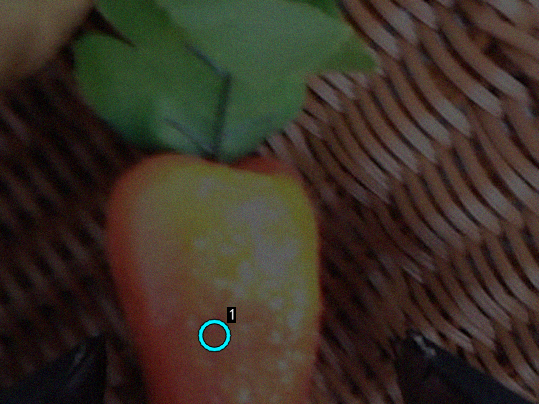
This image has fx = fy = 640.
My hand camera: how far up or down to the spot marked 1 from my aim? 1.4 centimeters up
